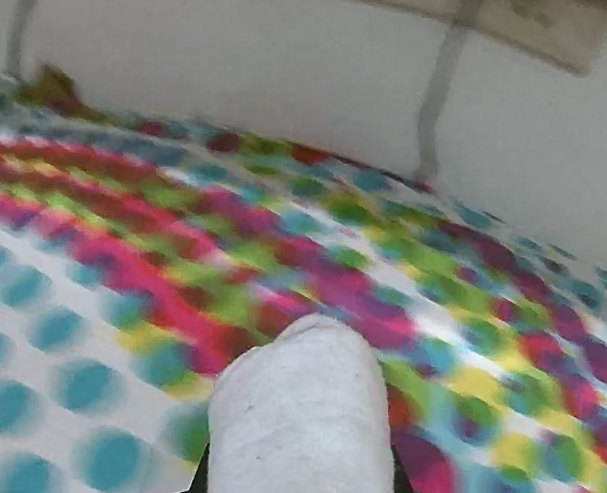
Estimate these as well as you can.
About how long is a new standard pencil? About 19 cm
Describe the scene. A surface covered in bright, multicoloured dots fills most of the view, with a white background with grey lines behind it. A rounded white shape pokes up from the bottom edge, and part of a beige object shows at the top right. The picture is a bit blurry.
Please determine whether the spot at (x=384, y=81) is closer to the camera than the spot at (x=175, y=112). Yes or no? yes
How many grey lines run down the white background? There are two grey lines.
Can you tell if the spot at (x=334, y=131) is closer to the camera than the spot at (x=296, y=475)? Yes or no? no
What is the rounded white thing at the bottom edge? Probably a covered gripper finger
